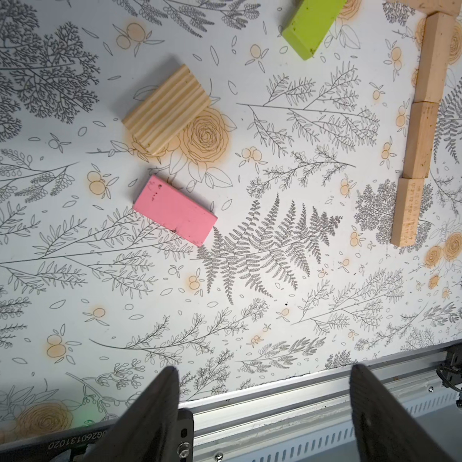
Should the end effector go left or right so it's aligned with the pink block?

left

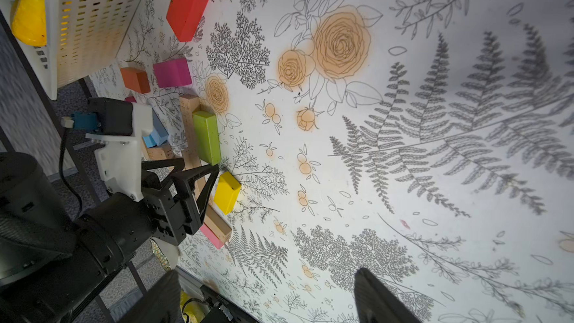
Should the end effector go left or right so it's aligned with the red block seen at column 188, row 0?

left

